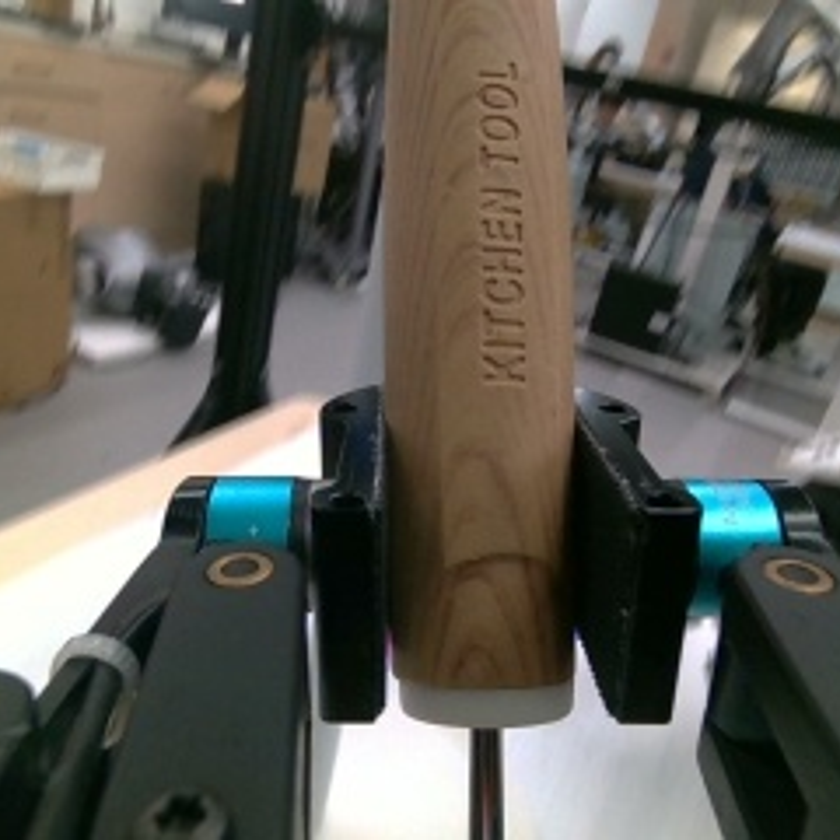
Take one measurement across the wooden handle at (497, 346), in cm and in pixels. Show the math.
Actual size ≈ 2.0 cm
Endpoints: (386, 346), (568, 346)
Size in the image = 568 - 386 = 182 px
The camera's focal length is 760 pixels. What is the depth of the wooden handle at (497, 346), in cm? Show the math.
Depth = focal length · actual size / size in the image = 760 · 2.0 / 182 = 8.4 cm
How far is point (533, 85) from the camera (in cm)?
8.6
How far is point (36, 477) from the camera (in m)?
1.60
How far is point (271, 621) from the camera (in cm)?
6.4
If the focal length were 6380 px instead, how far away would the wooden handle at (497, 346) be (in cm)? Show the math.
Depth = focal length · actual size / size in the image = 6380 · 2.0 / 182 = 70.1 cm
